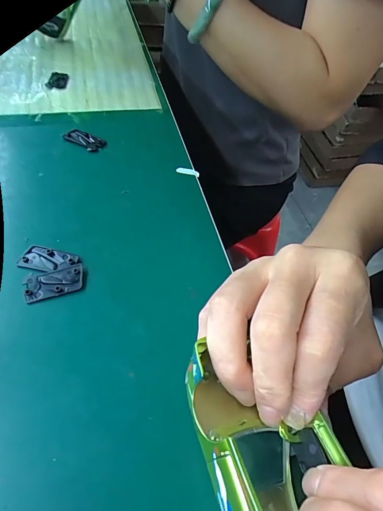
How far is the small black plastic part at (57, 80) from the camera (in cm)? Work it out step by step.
Endpoints: (45, 83), (68, 83)
Real span ≈ 2.3 cm
Span in pixels = 68 - 45 = 23 px
Focal length ≈ 320 px
Distance from the camera = focal length * real span / span in pixels = 320 * 2.3 / 23 = 32.0 cm
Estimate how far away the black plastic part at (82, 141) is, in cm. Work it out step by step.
Endpoints: (66, 133), (103, 148)
Real span ≈ 3.5 cm
Span in pixels = sqrt((103 - 66)^2 + (148 - 133)^2) = 40 px
Distance from the camera = focal length * real span / span in pixels = 320 * 3.5 / 40 = 28.0 cm
